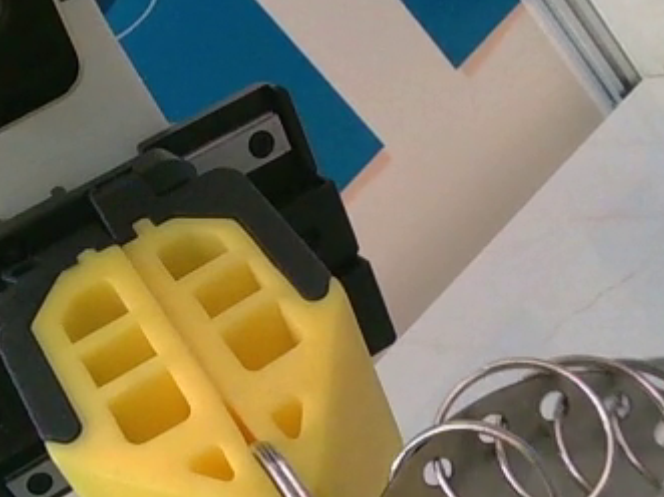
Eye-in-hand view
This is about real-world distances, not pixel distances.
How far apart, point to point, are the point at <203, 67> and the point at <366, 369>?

0.677 m

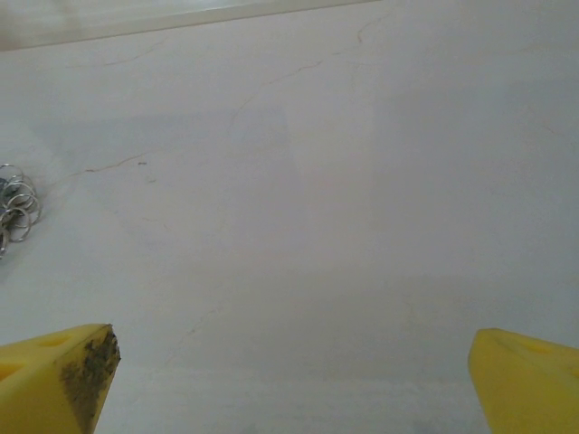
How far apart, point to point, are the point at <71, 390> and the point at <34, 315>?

0.150 m

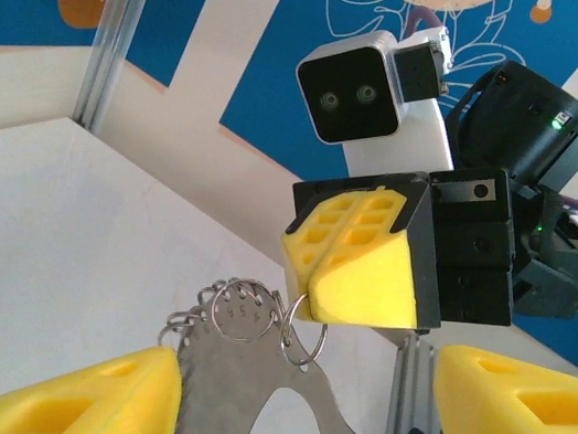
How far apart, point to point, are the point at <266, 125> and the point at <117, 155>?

0.267 m

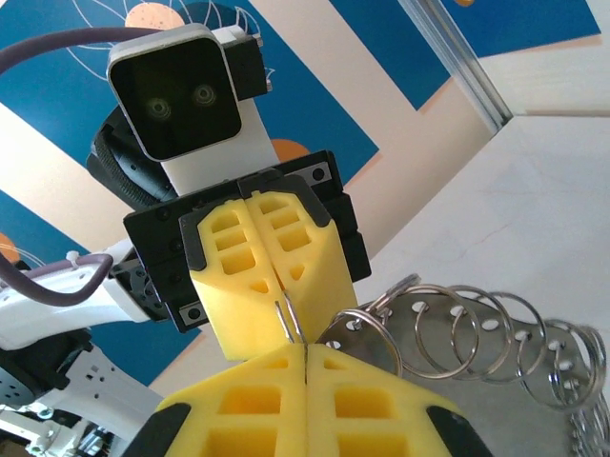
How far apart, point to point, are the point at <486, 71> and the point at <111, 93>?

0.701 m

